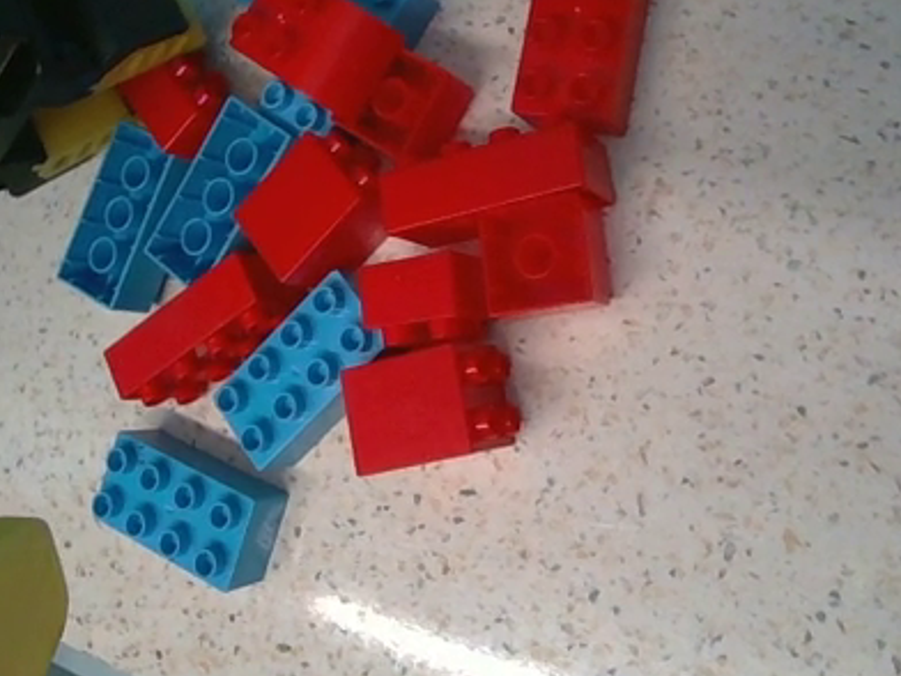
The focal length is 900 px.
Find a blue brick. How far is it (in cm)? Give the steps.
Location: (182, 504)
Edges: (107, 468), (269, 549)
Size in the image = √((269 - 107)² + (549 - 468)²) = 181 px
True size ≈ 6.4 cm
Depth = focal length · true size / size in the image = 900 · 6.4 / 181 = 31.8 cm
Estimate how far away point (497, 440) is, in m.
0.262
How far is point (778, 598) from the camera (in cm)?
24.0
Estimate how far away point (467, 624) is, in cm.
27.3
